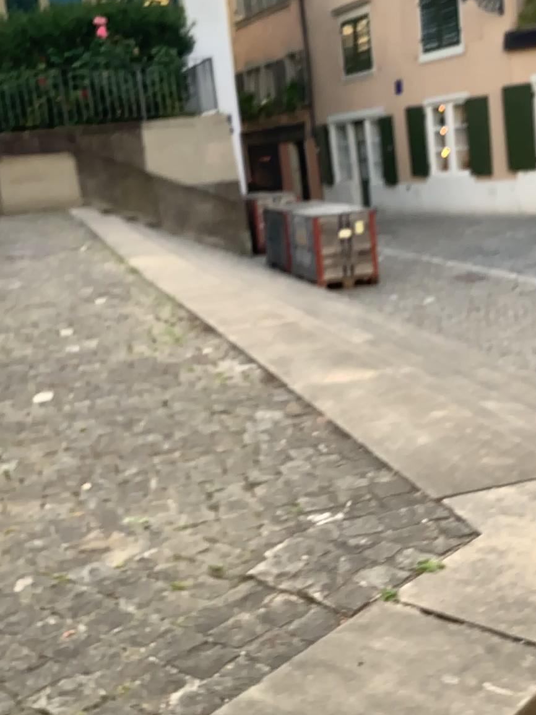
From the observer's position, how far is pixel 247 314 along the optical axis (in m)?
4.04

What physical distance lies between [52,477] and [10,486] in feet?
0.32

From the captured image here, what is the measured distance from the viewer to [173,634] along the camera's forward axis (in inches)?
64.2

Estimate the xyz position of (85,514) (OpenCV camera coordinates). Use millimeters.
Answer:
(-390, 335, 2174)

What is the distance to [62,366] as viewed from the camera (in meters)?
3.52

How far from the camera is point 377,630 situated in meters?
1.54

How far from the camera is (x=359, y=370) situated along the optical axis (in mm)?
3042

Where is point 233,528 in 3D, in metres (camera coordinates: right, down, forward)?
(-0.07, 0.34, 2.01)

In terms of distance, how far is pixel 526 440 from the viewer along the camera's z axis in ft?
7.54

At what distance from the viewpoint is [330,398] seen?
2.79 meters

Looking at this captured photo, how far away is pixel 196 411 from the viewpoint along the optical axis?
2.85 meters

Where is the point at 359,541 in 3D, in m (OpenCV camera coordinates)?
(0.17, 0.34, 1.87)

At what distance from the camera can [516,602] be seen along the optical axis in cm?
157
